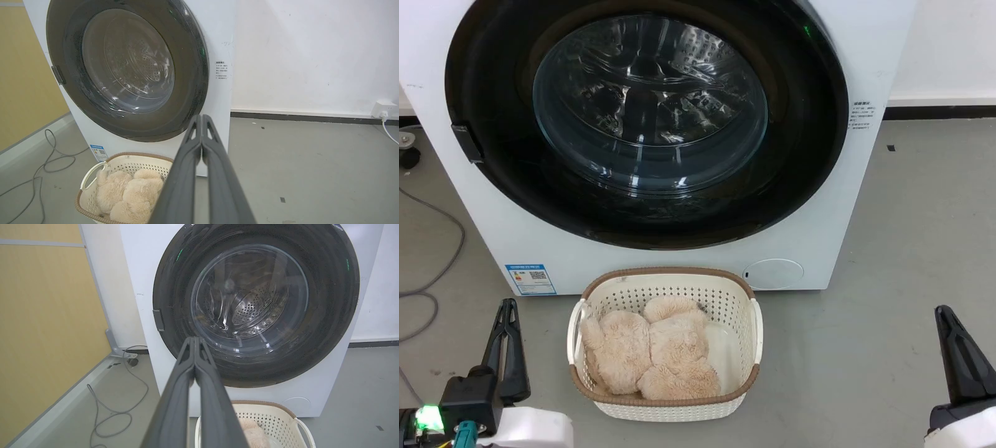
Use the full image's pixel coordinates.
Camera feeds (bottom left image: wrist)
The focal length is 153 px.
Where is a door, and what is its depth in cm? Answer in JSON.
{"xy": [326, 317], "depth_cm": 36.4}
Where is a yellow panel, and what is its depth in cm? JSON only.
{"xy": [46, 333], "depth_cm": 67.4}
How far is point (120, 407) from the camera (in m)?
0.737
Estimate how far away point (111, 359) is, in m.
1.095
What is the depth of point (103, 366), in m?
1.029
